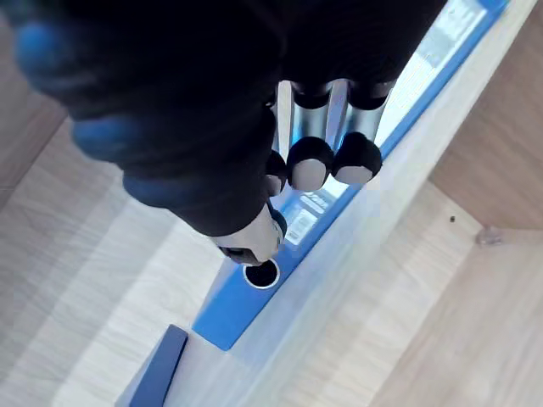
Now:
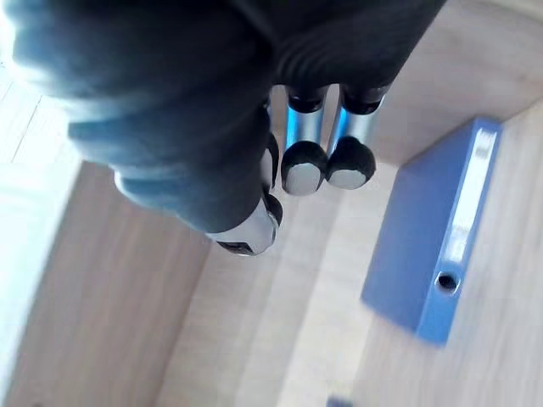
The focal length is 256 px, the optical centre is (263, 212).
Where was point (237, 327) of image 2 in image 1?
[90, 229]
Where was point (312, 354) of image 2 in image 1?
[169, 277]
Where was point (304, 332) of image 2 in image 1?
[167, 254]
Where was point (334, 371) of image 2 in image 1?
[187, 300]
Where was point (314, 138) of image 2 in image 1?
on the gripper
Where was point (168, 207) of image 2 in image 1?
on the gripper
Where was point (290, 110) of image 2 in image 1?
on the gripper
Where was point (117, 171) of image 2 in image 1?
on the gripper
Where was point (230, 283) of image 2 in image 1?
[94, 178]
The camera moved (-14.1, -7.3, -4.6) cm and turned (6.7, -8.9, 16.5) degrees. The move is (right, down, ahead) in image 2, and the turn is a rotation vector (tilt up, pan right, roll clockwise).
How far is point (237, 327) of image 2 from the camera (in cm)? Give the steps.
Same point in image 1: (90, 229)
Lens distortion: small
Corrected for the turn = (90, 229) rotated by (-6.7, 8.9, -16.5) degrees = (154, 297)
Shift in x = 154 - 237 = -83 px
Pixels from centre = 154 - 263 = -109 px
Depth = (focal length × move right - pixels from centre × move ahead) / shift = (256 × (-14.1) - (-109) × (-4.6)) / (-83) = (-3609.6 - 501.4) / (-83) = -4111 / (-83) = 49.5 cm
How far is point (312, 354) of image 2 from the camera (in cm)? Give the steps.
Same point in image 1: (169, 277)
Lens distortion: small
Corrected for the turn = (169, 277) rotated by (-6.7, 8.9, -16.5) degrees = (235, 325)
Shift in x = 235 - 312 = -77 px
Pixels from centre = 235 - 263 = -28 px
Depth = (focal length × move right - pixels from centre × move ahead) / shift = (256 × (-14.1) - (-28) × (-4.6)) / (-77) = (-3609.6 - 128.8) / (-77) = -3738.4 / (-77) = 48.6 cm
